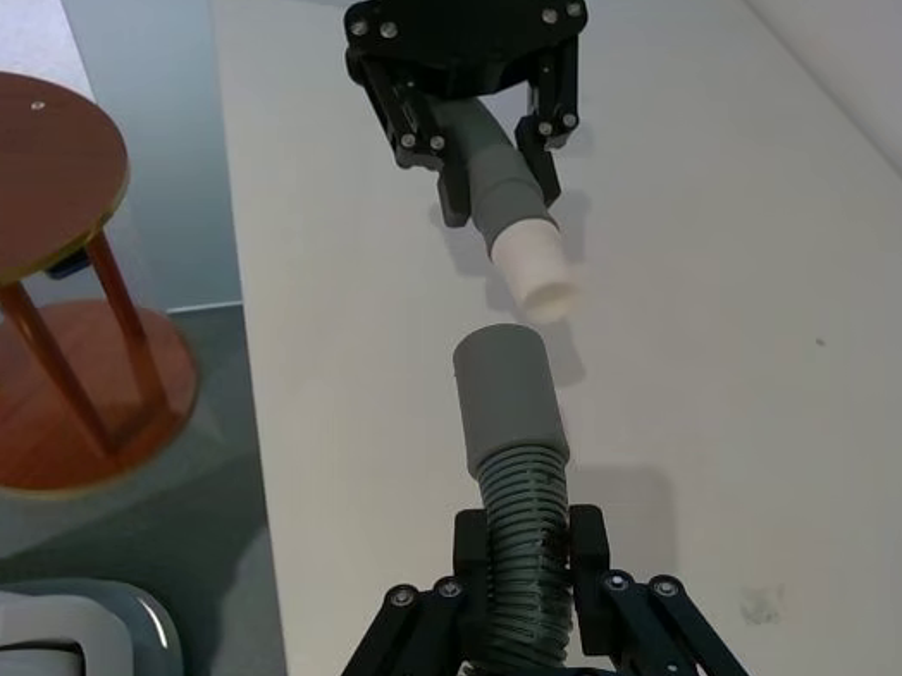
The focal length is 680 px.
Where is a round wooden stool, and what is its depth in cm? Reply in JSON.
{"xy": [73, 391], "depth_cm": 97.0}
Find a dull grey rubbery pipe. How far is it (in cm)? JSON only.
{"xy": [512, 219], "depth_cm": 22.0}
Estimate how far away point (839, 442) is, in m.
0.35
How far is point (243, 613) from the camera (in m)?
1.02
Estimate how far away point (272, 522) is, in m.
0.27
